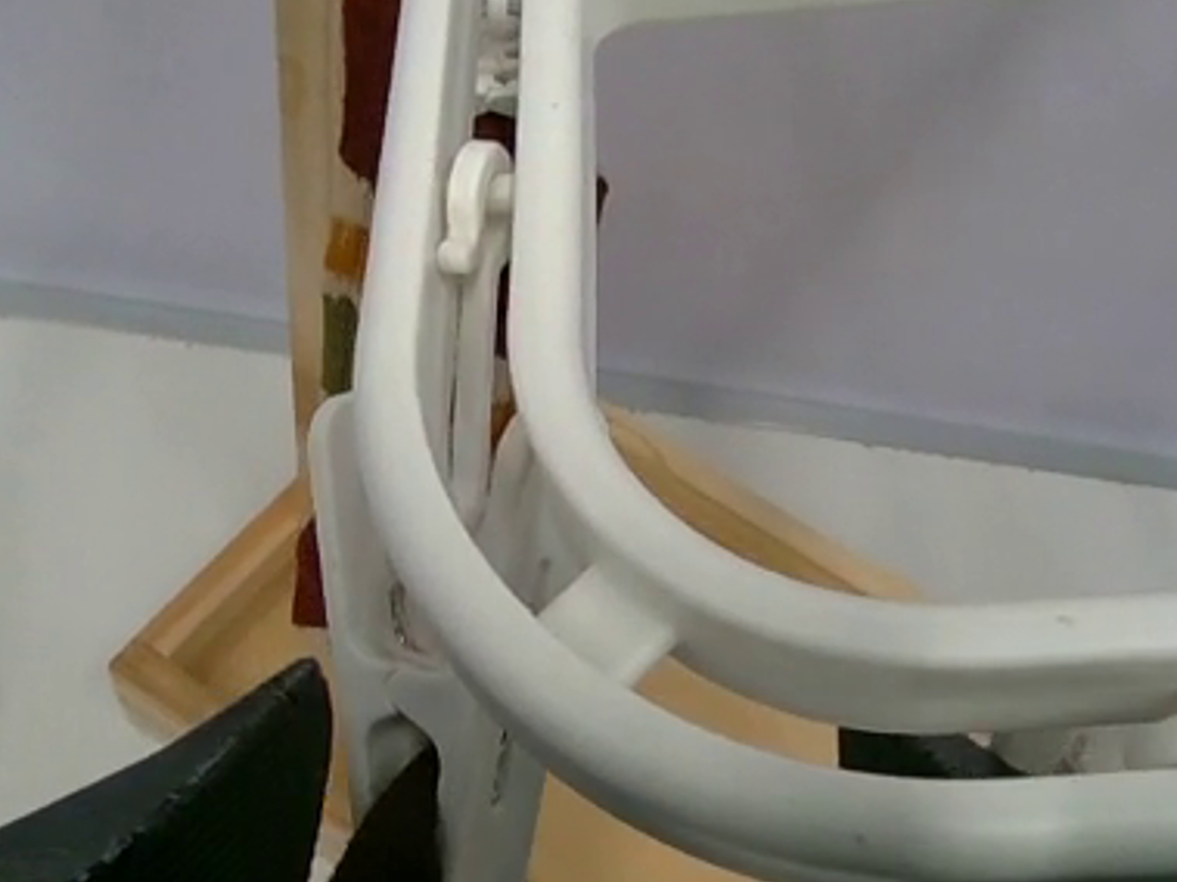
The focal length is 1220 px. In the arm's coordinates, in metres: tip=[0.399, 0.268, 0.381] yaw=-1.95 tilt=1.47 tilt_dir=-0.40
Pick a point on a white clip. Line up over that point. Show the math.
White clip: pixel (433, 734)
Going straight down, the gripper lands at: (578, 692)
Offset right in the picture ≈ -0.017 m
Offset up in the picture ≈ -0.007 m
Picture right, in the arm's axes = (cos(yaw), sin(yaw)) = (cos(-1.95), sin(-1.95)) = (-0.370, -0.929)
Picture up, in the arm's axes = (-sin(yaw), cos(yaw)) = (0.929, -0.370)
Move = offset right · picture right + offset up · picture up = -0.017 · (-0.370, -0.929) + (-0.007) · (0.929, -0.370) = (0.000, 0.018) m
Goal = tip + move = (0.399, 0.268) + (0.000, 0.018) = (0.399, 0.286) m
Distance to move = √(0.000² + 0.018²) = 0.018 m
Lined up before moving (within 0.02 m)? 0.018 < 0.02, so yes
